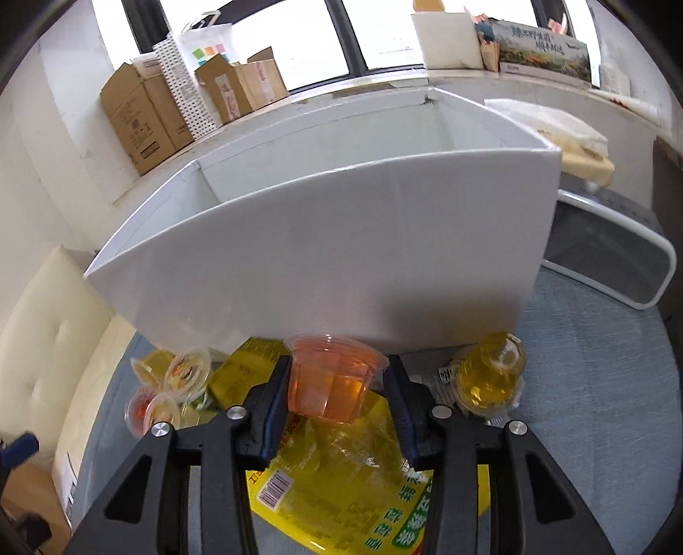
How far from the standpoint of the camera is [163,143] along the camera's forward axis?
552mm

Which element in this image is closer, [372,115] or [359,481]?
[359,481]

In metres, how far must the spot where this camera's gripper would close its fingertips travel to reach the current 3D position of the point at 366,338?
0.025

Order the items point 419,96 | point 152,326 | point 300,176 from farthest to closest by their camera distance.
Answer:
point 300,176, point 419,96, point 152,326

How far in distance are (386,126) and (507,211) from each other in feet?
0.658

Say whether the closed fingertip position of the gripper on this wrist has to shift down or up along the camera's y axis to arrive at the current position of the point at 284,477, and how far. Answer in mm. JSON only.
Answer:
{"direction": "down", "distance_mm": 49}

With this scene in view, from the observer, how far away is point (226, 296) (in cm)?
12.5

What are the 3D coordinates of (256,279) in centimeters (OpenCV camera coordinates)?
(-3.7, -0.7, 11.5)

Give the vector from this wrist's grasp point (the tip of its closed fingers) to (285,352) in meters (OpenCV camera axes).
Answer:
(-0.030, -0.004, 0.015)

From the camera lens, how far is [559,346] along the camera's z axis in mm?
121

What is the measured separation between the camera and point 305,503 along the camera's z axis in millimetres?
89

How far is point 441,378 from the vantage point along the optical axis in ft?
0.448

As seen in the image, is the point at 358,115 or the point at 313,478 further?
the point at 358,115

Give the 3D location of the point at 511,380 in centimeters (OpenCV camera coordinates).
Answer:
(8.7, 4.3, 10.5)

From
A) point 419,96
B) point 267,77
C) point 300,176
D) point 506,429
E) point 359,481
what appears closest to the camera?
point 506,429

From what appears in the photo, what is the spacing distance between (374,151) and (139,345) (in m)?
0.345

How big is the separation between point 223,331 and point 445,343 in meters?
0.137

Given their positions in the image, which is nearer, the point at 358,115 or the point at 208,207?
the point at 358,115

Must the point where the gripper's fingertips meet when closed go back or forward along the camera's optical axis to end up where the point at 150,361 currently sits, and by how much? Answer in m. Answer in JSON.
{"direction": "forward", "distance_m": 0.044}

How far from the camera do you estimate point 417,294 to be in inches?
4.51

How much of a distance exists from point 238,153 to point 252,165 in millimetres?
22

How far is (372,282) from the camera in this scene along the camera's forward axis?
11.1 cm

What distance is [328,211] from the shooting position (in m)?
0.086

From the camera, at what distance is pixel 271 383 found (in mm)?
96

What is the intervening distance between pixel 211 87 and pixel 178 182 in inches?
22.10

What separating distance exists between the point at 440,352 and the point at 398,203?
0.103m

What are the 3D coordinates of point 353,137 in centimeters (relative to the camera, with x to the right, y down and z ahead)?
(1.7, -16.2, 23.4)
